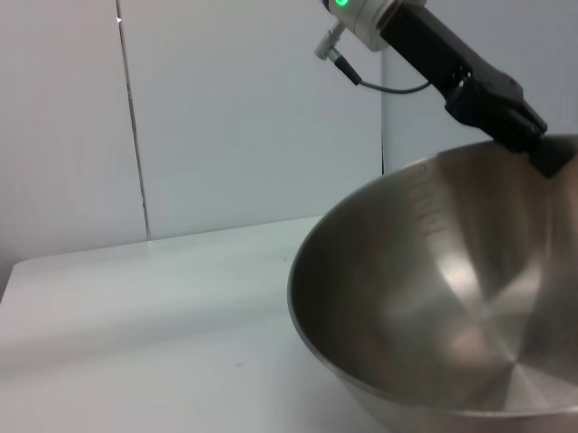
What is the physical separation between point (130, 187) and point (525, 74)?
58.9 cm

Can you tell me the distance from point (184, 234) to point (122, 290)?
0.234 meters

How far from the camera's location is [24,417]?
391mm

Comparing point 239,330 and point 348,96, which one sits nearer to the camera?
point 239,330

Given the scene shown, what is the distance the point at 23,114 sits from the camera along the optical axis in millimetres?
742

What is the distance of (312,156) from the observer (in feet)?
2.940

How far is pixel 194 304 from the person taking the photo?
22.90 inches

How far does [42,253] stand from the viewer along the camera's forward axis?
0.798 metres

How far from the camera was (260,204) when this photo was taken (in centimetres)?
88.9

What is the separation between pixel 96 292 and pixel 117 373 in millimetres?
214

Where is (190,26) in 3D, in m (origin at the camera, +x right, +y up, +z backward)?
(-0.149, 0.272, -0.783)

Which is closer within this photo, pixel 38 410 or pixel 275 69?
pixel 38 410

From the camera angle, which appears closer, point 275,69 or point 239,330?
point 239,330

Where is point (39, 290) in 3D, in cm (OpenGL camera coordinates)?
(-30.4, -8.7, -65.7)

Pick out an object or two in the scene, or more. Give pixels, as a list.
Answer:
- bowl [433, 299]

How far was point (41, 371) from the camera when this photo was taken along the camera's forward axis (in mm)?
456

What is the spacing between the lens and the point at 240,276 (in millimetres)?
663

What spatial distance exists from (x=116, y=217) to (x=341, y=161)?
0.371 m
